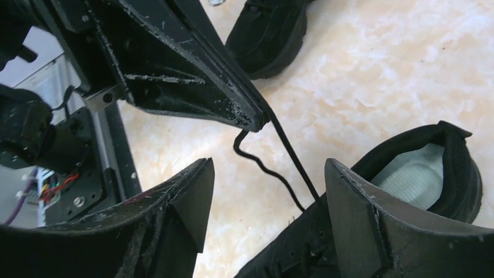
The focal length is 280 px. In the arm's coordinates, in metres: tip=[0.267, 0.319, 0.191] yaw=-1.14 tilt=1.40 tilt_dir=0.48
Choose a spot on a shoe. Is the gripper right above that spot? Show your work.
Shoe: pixel (263, 43)
Where the gripper would land: (304, 209)
Offset right in the picture ≈ -0.043 m
Offset up in the picture ≈ 0.218 m
Picture right, in the arm's axes = (cos(yaw), sin(yaw)) = (cos(-1.14), sin(-1.14)) = (0.418, -0.909)
Picture up, in the arm's axes = (-sin(yaw), cos(yaw)) = (0.909, 0.418)
Move = offset right × picture right + offset up × picture up = -0.043 × (0.418, -0.909) + 0.218 × (0.909, 0.418) = (0.180, 0.130) m
Target = tip + move = (0.267, 0.319) + (0.180, 0.130) = (0.447, 0.449) m
Distance to move = √(0.180² + 0.130²) = 0.222 m
Lined up (within 0.02 m)? 0.222 ≥ 0.02, so no
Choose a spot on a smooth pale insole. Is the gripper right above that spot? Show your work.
Smooth pale insole: pixel (410, 179)
Where the gripper would land: (304, 209)
Offset right in the picture ≈ 0.087 m
Offset up in the picture ≈ 0.017 m
Picture right, in the arm's axes = (cos(yaw), sin(yaw)) = (cos(-1.14), sin(-1.14)) = (0.418, -0.909)
Picture up, in the arm's axes = (-sin(yaw), cos(yaw)) = (0.909, 0.418)
Move = offset right × picture right + offset up × picture up = 0.087 × (0.418, -0.909) + 0.017 × (0.909, 0.418) = (0.052, -0.072) m
Target = tip + move = (0.267, 0.319) + (0.052, -0.072) = (0.319, 0.247) m
Distance to move = √(0.052² + (-0.072)²) = 0.089 m
Lined up (within 0.02 m)? 0.089 ≥ 0.02, so no
